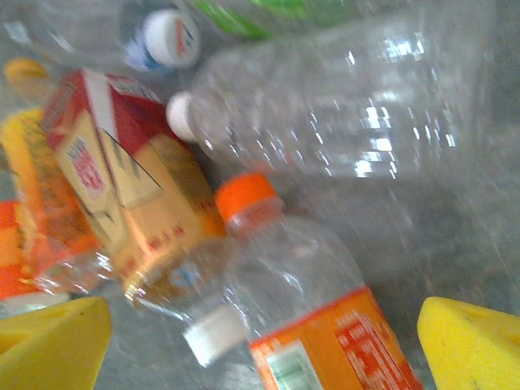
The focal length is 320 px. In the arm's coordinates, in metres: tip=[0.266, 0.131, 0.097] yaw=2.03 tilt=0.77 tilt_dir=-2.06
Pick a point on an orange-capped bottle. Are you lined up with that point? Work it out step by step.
Orange-capped bottle: at (285, 277)
Going straight down, the gripper lands at: (304, 296)
Offset right in the picture ≈ -0.009 m
Offset up in the picture ≈ 0.005 m
Picture right, in the arm's axes = (cos(yaw), sin(yaw)) = (cos(2.03), sin(2.03)) = (-0.443, 0.896)
Picture up, in the arm's axes = (-sin(yaw), cos(yaw)) = (-0.896, -0.443)
Move = offset right × picture right + offset up × picture up = -0.009 × (-0.443, 0.896) + 0.005 × (-0.896, -0.443) = (0.000, -0.010) m
Goal = tip + move = (0.266, 0.131) + (0.000, -0.010) = (0.266, 0.121) m
Length of the move = √(0.000² + (-0.010)²) = 0.010 m
Lined up (within 0.02 m)? 0.010 < 0.02, so yes
